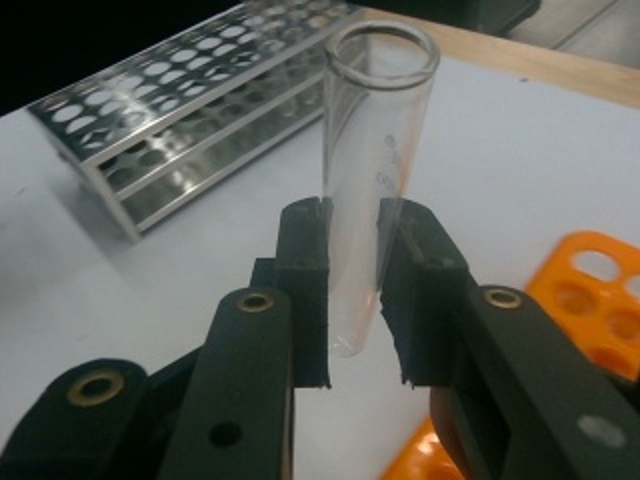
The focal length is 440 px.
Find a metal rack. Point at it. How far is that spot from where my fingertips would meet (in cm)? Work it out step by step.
Where the fingertips would meet: at (355, 265), depth ~ 11.2 cm
Metal rack: at (171, 119), depth ~ 27.5 cm
Ahead = object depth - fingertip depth = 27.5 - 11.2 = 16.3 cm
Right of the fingertips ~ -10.4 cm
Down from the fingertips ~ -8.3 cm
Total distance = sqrt(ahead**2 + right**2 + down**2) = sqrt(16.3**2 + (-10.4)**2 + (-8.3)**2) = 21.0 cm
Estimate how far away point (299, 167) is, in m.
0.336
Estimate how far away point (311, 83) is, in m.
0.345
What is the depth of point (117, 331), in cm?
25.6
